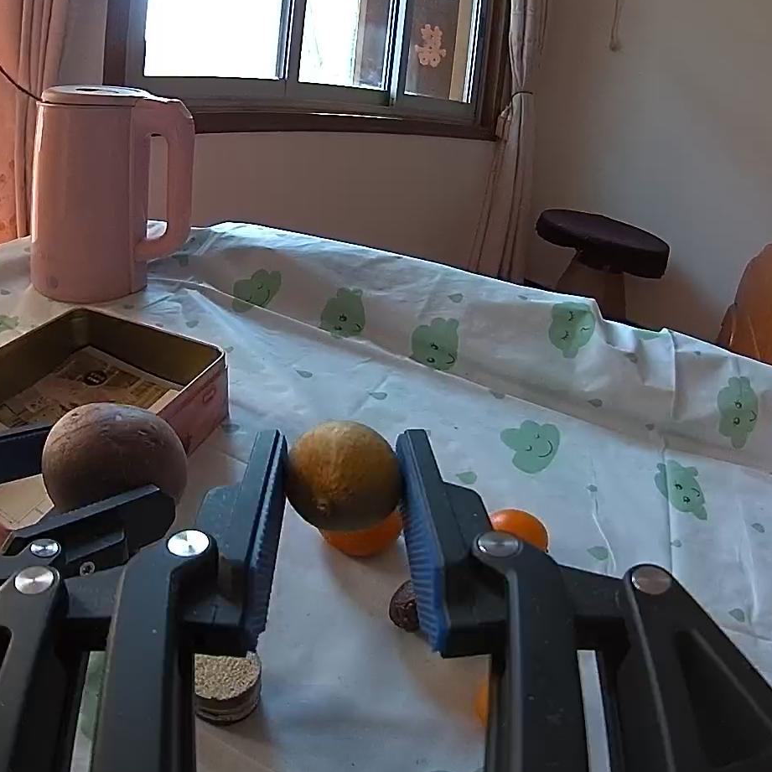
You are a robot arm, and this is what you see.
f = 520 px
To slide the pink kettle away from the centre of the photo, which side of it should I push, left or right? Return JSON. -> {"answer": "right"}
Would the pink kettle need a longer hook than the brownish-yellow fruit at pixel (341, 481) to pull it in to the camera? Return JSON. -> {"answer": "yes"}
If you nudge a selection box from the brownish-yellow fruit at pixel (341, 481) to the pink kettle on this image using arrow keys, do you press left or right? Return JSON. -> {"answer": "left"}
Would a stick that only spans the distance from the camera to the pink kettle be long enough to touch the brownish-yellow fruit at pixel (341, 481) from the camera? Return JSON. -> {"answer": "yes"}
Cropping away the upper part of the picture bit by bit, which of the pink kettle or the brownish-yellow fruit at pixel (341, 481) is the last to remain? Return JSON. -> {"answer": "the brownish-yellow fruit"}
